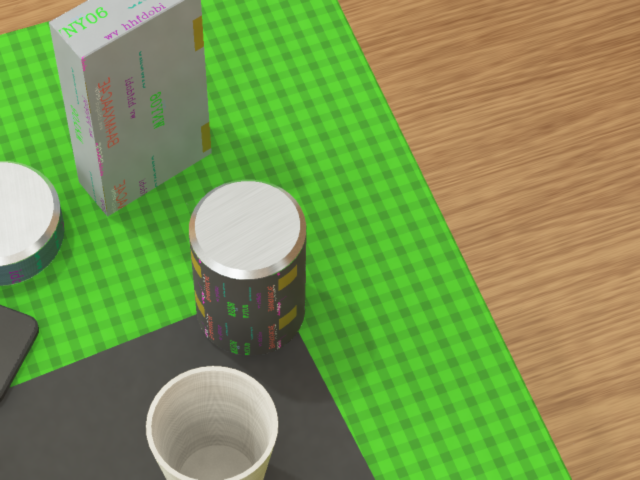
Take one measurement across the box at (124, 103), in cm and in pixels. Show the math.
True span: about 9.7 cm
Edge pixels: (66, 114), (206, 88)
Apparent span = sqrt((206 - 66)^2 + (114 - 88)^2) = 142 px
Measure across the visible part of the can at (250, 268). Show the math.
True span: about 7.2 cm
Edge pixels: (192, 268), (305, 268)
Apparent span = 305 - 192 = 113 px
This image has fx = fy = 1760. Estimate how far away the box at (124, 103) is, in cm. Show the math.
Depth = focal length * true span / apparent span = 1760 * 9.7 / 142 = 120.2 cm
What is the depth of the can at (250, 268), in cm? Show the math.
Depth = focal length * true span / apparent span = 1760 * 7.2 / 113 = 112.1 cm
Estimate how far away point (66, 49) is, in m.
1.097
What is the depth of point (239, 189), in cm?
112.0
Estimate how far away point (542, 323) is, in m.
1.964
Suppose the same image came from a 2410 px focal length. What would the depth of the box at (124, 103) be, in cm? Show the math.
Depth = focal length * true span / apparent span = 2410 * 9.7 / 142 = 164.6 cm
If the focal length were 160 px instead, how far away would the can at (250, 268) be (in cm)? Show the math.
Depth = focal length * true span / apparent span = 160 * 7.2 / 113 = 10.2 cm
